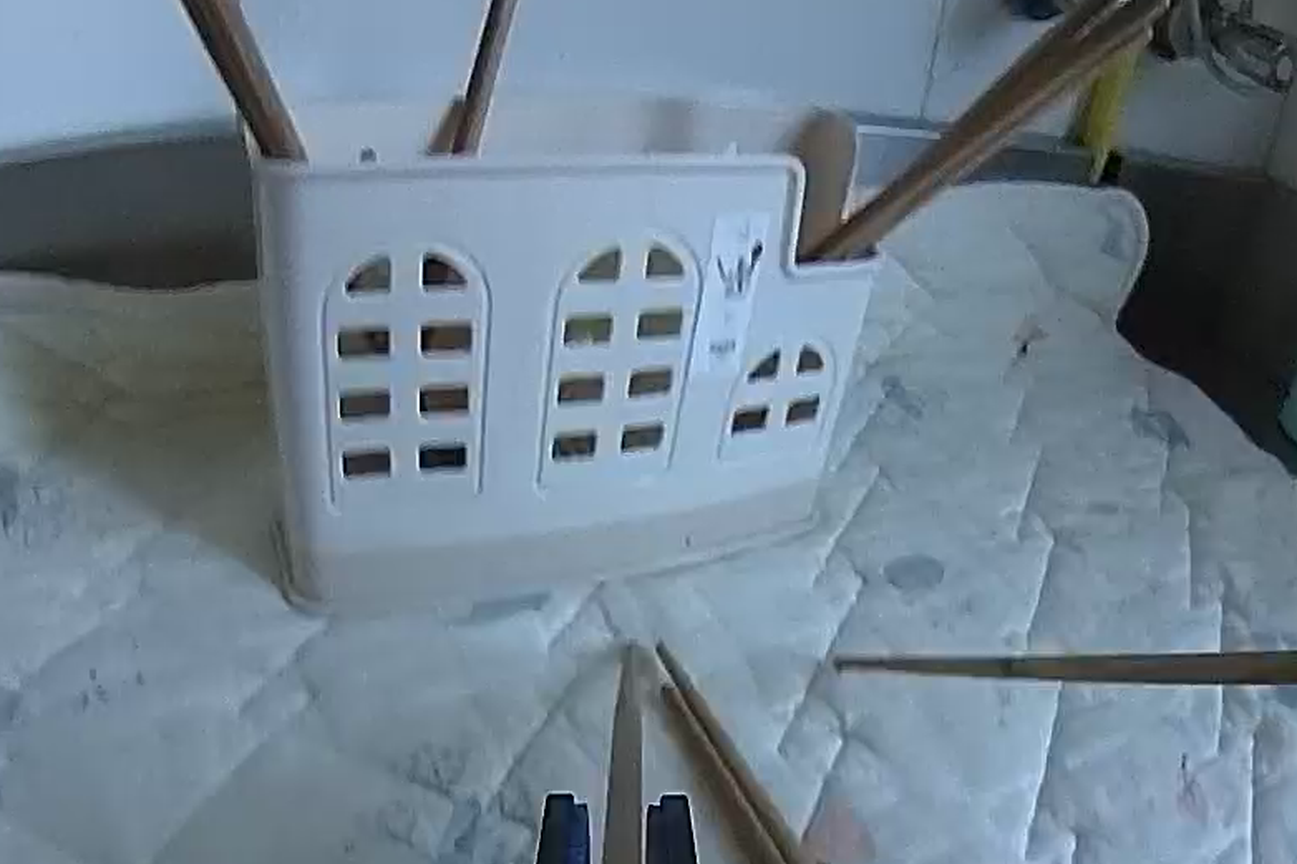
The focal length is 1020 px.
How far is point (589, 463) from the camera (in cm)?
30.9
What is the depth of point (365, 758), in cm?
26.6
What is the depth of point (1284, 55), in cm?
41.8
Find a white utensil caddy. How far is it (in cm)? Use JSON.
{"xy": [544, 360], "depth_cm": 27.9}
